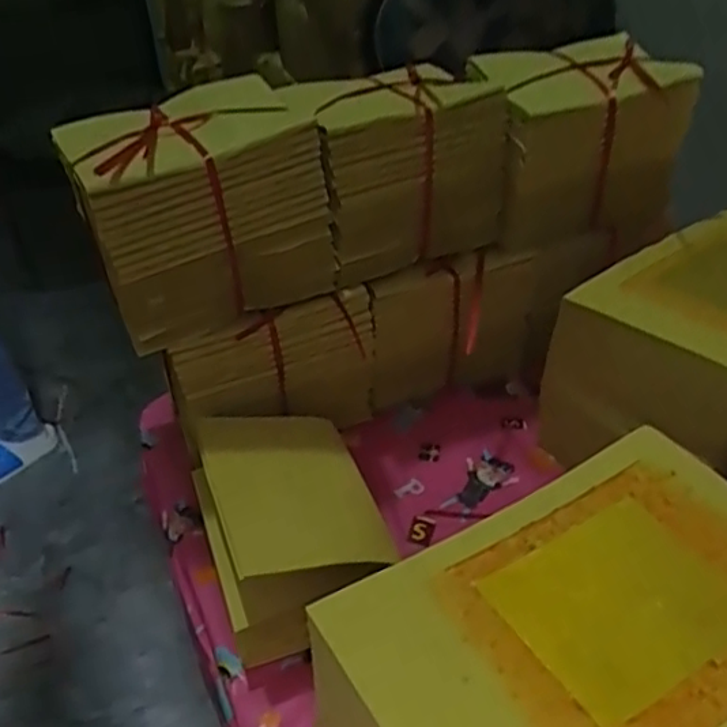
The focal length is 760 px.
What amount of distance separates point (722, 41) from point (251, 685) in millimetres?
1302

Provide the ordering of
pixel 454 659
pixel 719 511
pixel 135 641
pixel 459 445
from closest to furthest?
1. pixel 454 659
2. pixel 719 511
3. pixel 459 445
4. pixel 135 641

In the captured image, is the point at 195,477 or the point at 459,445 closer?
the point at 195,477

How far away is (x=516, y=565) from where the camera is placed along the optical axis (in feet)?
1.263

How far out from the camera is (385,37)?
1156 millimetres

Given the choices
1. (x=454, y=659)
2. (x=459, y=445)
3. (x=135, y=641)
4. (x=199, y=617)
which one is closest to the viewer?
(x=454, y=659)

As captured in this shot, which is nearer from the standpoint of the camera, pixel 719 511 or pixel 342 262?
pixel 719 511

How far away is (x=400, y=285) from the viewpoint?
24.21 inches

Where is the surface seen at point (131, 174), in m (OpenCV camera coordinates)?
(-0.140, -0.114, 0.461)

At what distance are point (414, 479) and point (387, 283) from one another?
0.527 ft

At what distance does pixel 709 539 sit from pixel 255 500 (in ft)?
0.954

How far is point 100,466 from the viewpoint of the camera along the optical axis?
1.647 meters

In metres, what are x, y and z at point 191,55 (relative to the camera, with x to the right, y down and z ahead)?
(-0.383, -0.685, 1.697)

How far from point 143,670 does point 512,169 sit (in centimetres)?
109.2

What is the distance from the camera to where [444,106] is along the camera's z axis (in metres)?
0.573

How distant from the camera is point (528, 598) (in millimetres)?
369

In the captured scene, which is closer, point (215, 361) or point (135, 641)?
point (215, 361)

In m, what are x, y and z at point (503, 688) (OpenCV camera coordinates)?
(0.060, 0.140, 0.329)

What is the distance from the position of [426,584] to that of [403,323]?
0.977 ft

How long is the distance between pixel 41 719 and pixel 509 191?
1.161m

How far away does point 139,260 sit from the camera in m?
0.504

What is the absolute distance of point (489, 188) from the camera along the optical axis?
0.613 m

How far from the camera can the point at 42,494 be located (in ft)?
5.400
